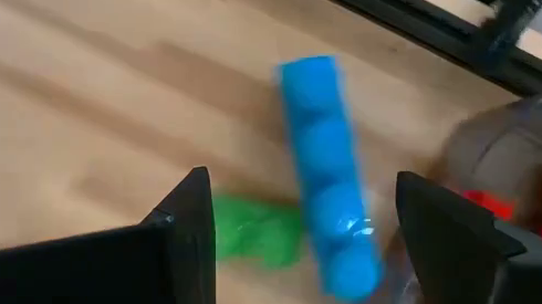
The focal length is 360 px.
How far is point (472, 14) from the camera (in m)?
0.221
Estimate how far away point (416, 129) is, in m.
0.234
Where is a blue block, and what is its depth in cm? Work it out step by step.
Location: (315, 111)
Opposite edges: (303, 58), (356, 300)
Span in pixels = √((356 - 303)² + (300 - 58)²) = 248 px
Real span ≈ 12.1 cm
Depth = focal length × real span / span in pixels = 360 × 12.1 / 248 = 17.6 cm
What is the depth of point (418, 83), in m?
0.234
